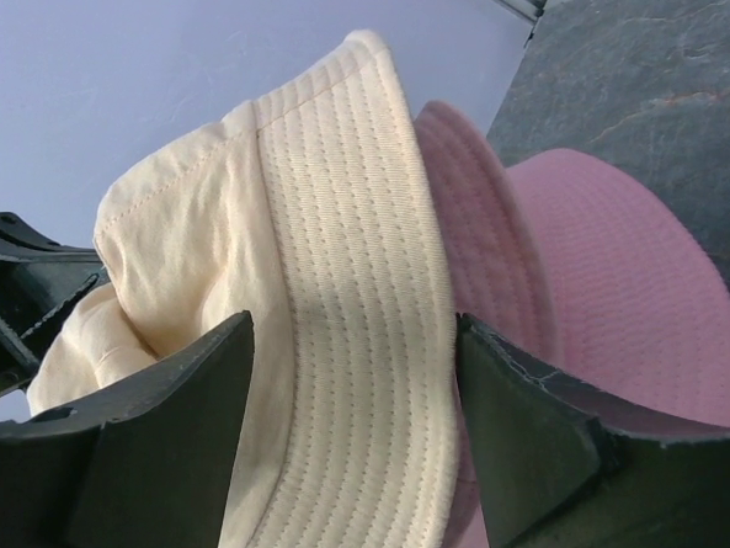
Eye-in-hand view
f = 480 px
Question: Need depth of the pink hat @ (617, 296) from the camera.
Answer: Looks like 6.9 inches.

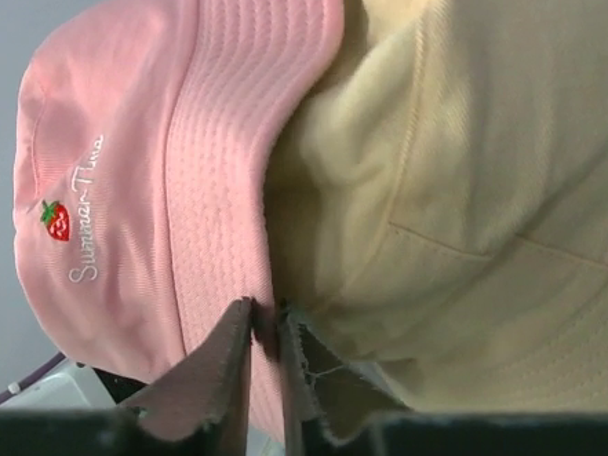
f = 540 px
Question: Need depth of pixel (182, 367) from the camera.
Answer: Looks like 3.7 inches.

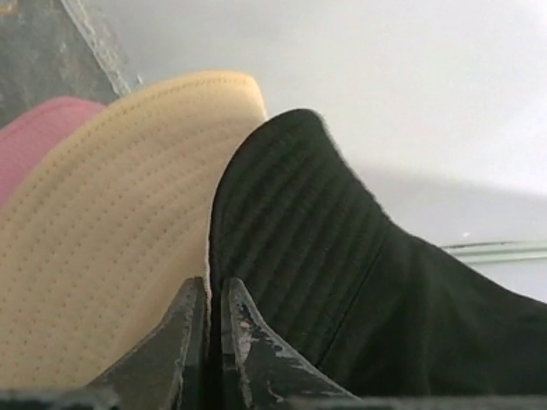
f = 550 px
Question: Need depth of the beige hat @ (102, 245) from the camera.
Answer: Looks like 7.0 inches.

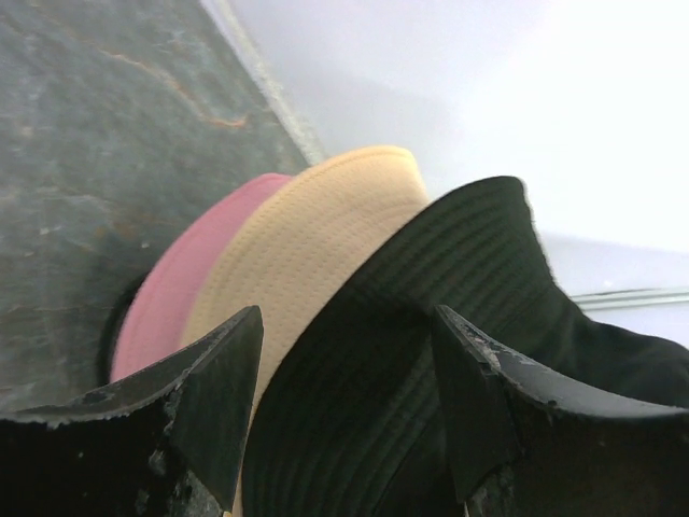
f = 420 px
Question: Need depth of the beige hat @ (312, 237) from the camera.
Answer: Looks like 8.3 inches.

